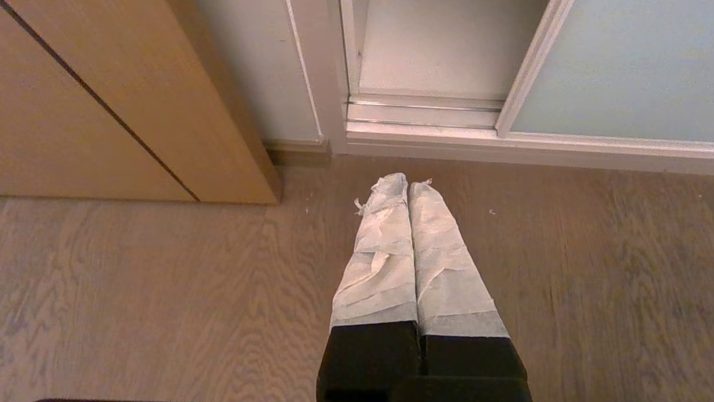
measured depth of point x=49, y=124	54.0 cm
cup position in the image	no cup in view
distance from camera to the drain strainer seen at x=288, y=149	not in this picture
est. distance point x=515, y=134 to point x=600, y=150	16.7 cm
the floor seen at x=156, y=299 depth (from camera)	72.3 cm
